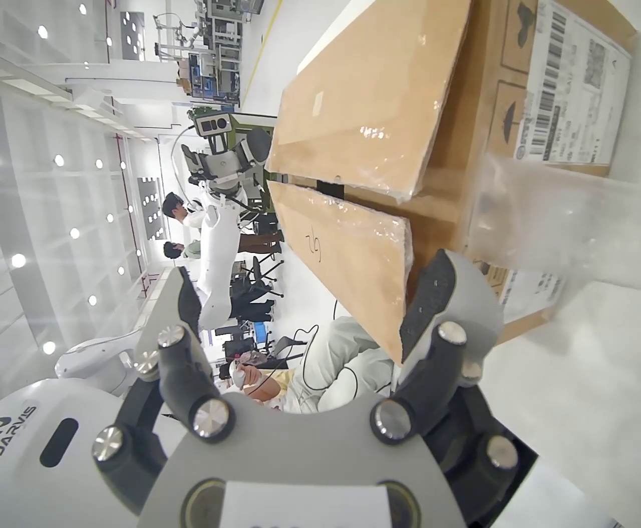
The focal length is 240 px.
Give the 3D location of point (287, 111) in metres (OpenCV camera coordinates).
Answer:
(-0.028, -0.182, 0.294)

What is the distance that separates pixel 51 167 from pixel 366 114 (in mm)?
6435

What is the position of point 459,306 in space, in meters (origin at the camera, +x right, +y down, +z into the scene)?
(0.049, 0.017, 0.076)

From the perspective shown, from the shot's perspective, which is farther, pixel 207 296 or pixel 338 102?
pixel 207 296

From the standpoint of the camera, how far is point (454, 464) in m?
0.06

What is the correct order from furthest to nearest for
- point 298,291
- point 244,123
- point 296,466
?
1. point 298,291
2. point 244,123
3. point 296,466

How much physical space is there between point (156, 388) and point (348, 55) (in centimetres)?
22.6

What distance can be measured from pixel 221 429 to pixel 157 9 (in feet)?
24.77

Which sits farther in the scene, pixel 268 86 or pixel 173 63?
pixel 173 63

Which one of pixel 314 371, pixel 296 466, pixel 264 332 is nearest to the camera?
pixel 296 466

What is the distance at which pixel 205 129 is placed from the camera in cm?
43.3

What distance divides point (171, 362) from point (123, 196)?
7.65 metres

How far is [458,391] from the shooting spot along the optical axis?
72mm

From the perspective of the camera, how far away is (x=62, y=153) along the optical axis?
4333 millimetres

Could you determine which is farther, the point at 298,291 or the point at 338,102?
the point at 298,291

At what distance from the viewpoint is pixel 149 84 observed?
4.88 m

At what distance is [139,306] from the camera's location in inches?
239.07

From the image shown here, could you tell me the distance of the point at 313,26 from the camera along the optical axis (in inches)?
77.28

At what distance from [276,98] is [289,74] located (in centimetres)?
51.6

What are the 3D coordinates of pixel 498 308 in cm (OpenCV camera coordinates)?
(6.2, 1.7, 7.5)

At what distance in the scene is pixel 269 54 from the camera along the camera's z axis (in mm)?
3246

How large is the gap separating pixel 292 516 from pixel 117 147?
26.630 ft

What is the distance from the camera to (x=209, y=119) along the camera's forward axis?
431 mm
